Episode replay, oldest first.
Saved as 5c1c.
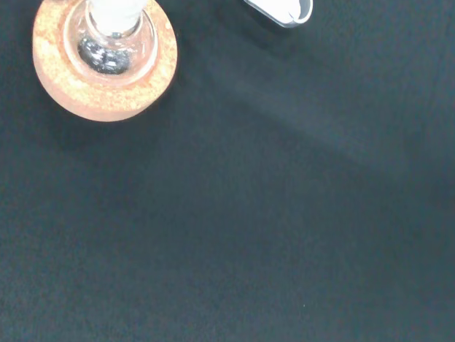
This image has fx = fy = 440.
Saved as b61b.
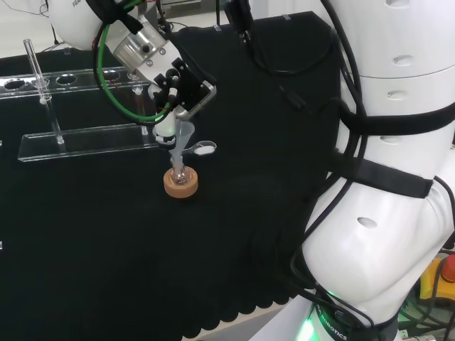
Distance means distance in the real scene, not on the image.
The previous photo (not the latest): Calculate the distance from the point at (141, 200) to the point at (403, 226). 21.8 centimetres
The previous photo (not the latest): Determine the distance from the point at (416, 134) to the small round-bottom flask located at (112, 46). 26.5 centimetres
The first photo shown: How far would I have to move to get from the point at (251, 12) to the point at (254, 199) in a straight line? 13.5 centimetres
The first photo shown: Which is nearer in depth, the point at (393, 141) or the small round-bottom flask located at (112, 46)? the small round-bottom flask located at (112, 46)
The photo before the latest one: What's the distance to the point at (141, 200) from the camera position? 28.1 centimetres
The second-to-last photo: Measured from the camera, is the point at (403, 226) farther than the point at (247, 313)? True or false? true
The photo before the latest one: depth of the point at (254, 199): 31.3 centimetres
